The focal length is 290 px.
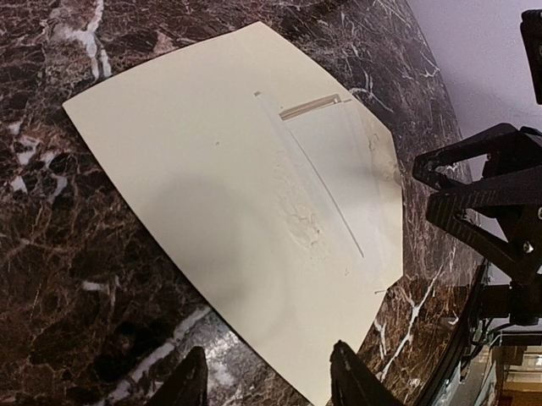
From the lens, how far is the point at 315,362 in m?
0.16

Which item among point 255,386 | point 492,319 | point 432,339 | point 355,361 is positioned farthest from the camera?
point 492,319

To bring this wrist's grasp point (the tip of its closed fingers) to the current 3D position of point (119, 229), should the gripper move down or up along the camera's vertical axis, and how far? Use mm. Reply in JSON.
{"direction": "up", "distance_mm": 44}

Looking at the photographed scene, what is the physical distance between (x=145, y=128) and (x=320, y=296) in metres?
0.13

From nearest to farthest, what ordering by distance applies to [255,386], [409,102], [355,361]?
[355,361] → [255,386] → [409,102]

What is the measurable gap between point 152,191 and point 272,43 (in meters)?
0.13

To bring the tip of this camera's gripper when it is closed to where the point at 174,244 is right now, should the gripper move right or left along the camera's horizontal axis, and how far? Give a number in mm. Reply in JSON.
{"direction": "left", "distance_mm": 40}

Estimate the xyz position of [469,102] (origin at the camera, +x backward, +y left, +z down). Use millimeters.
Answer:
(-501, -452, -223)

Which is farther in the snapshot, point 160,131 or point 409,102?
point 409,102

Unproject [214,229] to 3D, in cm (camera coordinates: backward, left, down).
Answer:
(-13.1, 2.2, 1.2)

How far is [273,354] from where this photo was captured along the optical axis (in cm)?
14.0

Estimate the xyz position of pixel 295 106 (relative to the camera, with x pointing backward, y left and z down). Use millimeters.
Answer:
(-178, -20, -62)

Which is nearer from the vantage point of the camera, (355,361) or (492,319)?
(355,361)

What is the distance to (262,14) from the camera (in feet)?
0.58

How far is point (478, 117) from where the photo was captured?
49.6cm

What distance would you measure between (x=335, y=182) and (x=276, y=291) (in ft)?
0.28

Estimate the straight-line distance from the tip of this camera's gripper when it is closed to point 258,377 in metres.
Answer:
0.06

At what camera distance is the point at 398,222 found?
0.24 meters

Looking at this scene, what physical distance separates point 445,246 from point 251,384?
0.31 m

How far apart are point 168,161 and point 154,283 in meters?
0.05

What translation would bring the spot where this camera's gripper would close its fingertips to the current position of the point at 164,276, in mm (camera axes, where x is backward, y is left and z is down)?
(-22, 44, -24)

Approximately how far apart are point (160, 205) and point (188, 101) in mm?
53

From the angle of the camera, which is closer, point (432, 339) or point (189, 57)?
point (189, 57)

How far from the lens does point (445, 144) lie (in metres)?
0.39

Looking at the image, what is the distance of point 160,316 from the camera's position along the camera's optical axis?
0.361ft

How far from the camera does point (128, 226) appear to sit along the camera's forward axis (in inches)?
4.25

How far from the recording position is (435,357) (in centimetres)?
28.1
